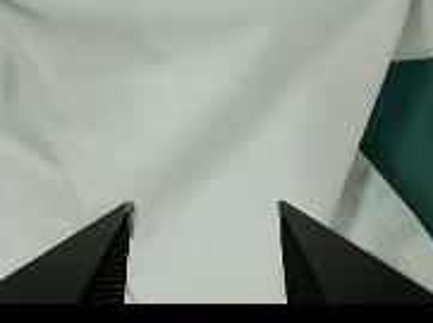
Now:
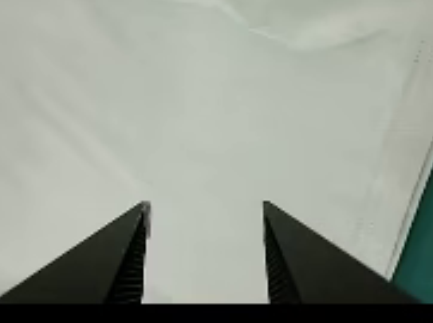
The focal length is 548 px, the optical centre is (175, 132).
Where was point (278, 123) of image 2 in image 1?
hidden
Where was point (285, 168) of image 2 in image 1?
hidden
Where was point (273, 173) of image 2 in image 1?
hidden
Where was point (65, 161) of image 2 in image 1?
hidden
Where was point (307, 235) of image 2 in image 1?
on the gripper
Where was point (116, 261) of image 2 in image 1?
on the gripper
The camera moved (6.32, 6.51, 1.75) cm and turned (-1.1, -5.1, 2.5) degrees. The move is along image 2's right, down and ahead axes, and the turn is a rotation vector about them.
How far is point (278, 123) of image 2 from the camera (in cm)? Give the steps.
In image 1: hidden, so can't triangulate
Estimated depth ~ 31.2 cm
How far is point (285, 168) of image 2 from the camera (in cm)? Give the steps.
In image 1: hidden, so can't triangulate
Estimated depth ~ 31.8 cm
